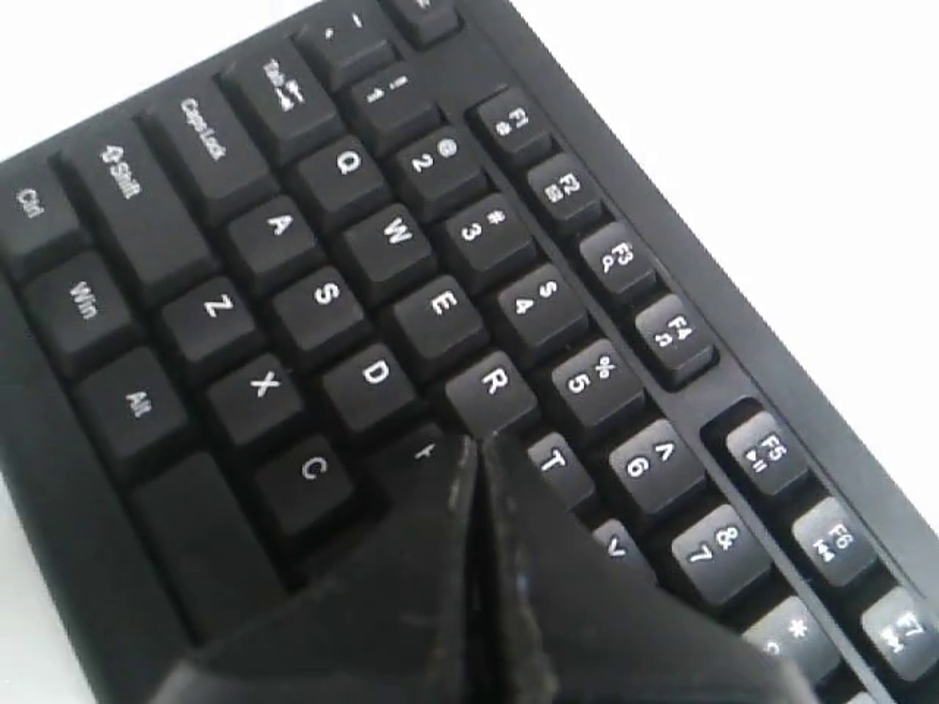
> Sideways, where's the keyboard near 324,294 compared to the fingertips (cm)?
Left: 3 cm
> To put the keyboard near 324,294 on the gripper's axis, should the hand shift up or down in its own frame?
Up
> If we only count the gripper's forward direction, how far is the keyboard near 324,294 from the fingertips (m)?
0.04 m
